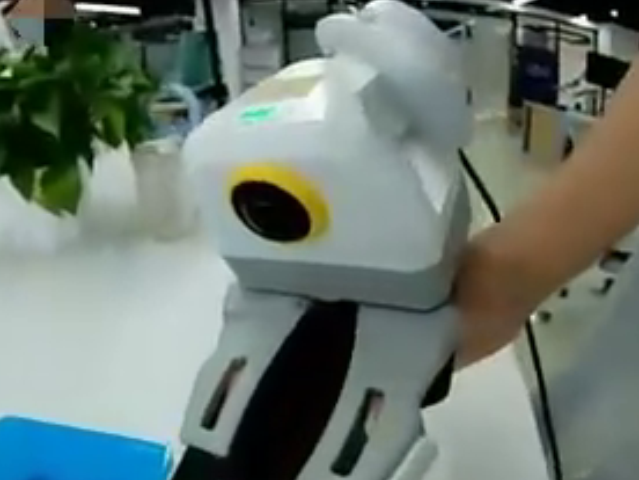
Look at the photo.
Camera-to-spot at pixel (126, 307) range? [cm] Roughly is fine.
Maybe 48 centimeters.
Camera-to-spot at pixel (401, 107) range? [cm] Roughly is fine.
Maybe 13 centimeters.
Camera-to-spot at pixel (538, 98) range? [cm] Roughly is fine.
Maybe 568 centimeters.
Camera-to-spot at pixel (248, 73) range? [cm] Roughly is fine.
Maybe 570 centimeters.
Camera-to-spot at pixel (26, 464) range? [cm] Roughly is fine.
Maybe 24 centimeters.
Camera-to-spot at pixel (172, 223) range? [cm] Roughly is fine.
Maybe 66 centimeters.
